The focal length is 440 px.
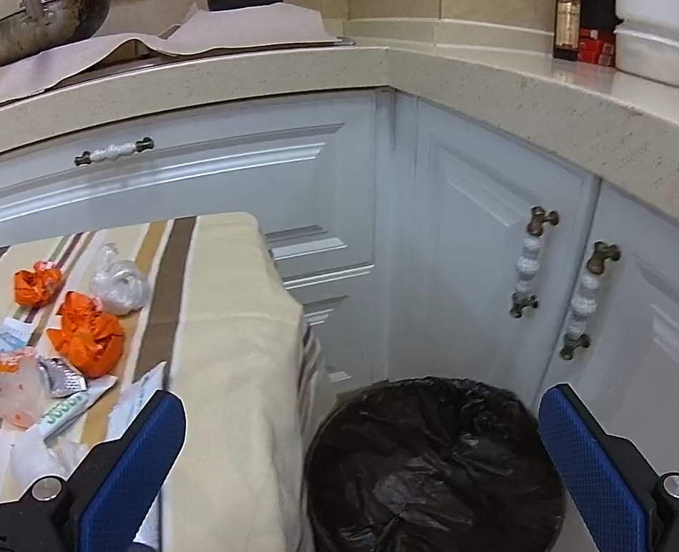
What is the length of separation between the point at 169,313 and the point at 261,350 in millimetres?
97

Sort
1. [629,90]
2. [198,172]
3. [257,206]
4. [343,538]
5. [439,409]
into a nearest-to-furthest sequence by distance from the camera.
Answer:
[629,90], [343,538], [439,409], [198,172], [257,206]

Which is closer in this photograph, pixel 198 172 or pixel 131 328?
pixel 131 328

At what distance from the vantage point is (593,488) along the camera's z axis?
0.074 metres

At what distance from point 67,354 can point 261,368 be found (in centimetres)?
15.1

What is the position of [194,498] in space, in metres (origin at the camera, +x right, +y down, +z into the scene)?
(-0.080, 0.120, 0.208)

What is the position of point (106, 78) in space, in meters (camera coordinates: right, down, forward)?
(-0.308, -0.256, 0.475)

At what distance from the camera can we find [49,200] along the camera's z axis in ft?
1.784

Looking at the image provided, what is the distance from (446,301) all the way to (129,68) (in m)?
0.558

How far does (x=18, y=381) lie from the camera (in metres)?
0.230

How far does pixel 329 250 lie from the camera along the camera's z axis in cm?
74.6

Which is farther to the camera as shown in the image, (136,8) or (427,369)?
(136,8)

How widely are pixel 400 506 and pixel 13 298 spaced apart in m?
0.486

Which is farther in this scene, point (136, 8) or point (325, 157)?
point (136, 8)

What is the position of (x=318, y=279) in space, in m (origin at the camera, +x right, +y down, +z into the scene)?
(-0.038, 0.006, 0.769)

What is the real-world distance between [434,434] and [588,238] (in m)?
0.295

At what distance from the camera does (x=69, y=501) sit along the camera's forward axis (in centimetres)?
6.4

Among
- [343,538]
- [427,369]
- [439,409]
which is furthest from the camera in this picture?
[427,369]

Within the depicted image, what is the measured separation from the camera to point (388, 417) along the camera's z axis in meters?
0.487

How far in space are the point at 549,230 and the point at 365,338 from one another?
0.551m

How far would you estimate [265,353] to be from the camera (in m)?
0.309

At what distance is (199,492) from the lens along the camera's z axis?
211 millimetres

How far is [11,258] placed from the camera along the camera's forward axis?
0.452 m
